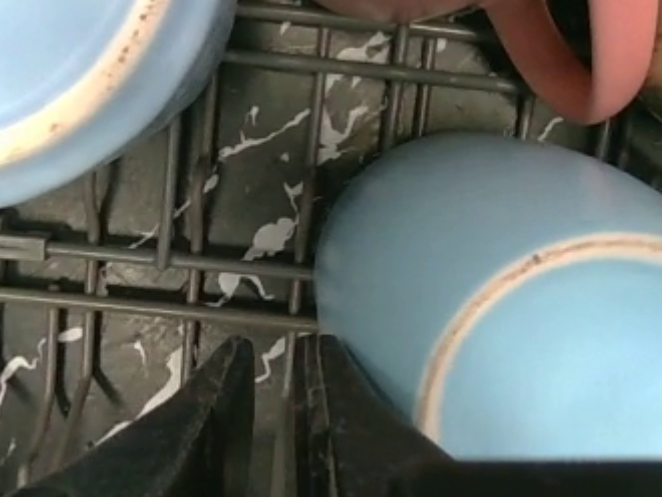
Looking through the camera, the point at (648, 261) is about twelve centimetres away.
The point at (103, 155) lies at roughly thirteen centimetres from the camera.
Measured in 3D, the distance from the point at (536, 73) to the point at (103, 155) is eleven centimetres.
